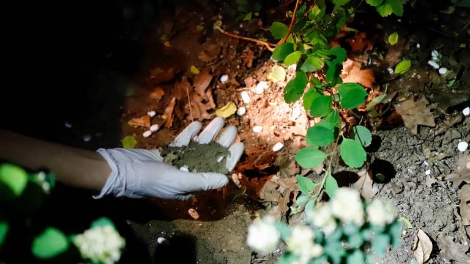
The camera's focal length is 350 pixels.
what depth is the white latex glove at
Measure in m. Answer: approx. 0.487 metres
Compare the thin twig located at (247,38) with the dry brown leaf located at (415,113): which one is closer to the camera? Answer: the dry brown leaf
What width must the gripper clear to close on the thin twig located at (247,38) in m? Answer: approx. 0.005 metres
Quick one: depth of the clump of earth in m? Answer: approx. 0.523 metres
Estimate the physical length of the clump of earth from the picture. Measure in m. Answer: approx. 0.095 metres
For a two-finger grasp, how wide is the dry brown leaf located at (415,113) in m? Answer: approx. 0.058 metres
